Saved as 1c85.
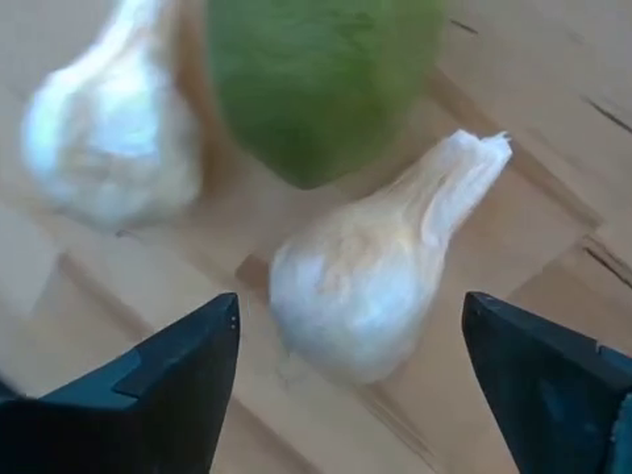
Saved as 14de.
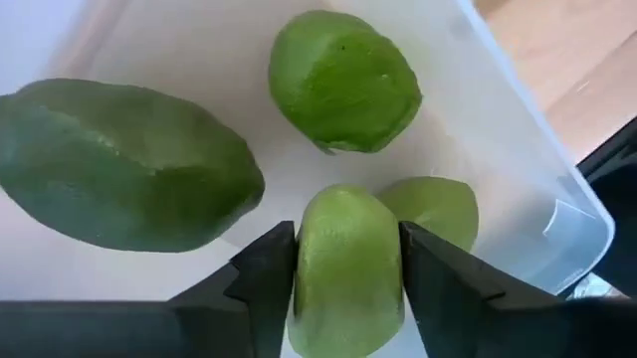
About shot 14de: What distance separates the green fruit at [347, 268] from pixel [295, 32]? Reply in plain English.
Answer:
The green fruit at [347, 268] and pixel [295, 32] sit about 0.073 m from each other.
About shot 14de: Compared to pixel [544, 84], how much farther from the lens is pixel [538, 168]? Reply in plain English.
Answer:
With pixel [544, 84] set to zero depth, pixel [538, 168] sits at 0.029 m.
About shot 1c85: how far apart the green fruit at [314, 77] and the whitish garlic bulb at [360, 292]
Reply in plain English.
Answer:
As the crow flies, the green fruit at [314, 77] to the whitish garlic bulb at [360, 292] is 0.047 m.
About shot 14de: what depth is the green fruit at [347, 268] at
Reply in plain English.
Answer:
The green fruit at [347, 268] appears at a camera distance of 0.086 m.
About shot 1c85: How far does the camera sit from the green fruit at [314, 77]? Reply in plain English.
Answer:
Relative to the camera, the green fruit at [314, 77] sits at a depth of 0.076 m.
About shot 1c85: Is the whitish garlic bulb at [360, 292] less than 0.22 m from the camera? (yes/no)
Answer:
yes
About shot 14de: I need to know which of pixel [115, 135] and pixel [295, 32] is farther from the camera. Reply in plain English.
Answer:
Ranking pixel [115, 135] and pixel [295, 32] by depth, the farther comes out as pixel [295, 32].
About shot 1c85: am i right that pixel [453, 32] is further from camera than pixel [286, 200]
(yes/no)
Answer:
no
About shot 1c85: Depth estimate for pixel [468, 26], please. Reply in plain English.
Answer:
Pixel [468, 26] appears at a camera distance of 0.098 m.
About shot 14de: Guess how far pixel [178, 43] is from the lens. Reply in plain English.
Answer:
Seen from the camera, pixel [178, 43] lies at a depth of 0.114 m.
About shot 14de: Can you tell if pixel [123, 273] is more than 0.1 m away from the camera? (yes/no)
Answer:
yes
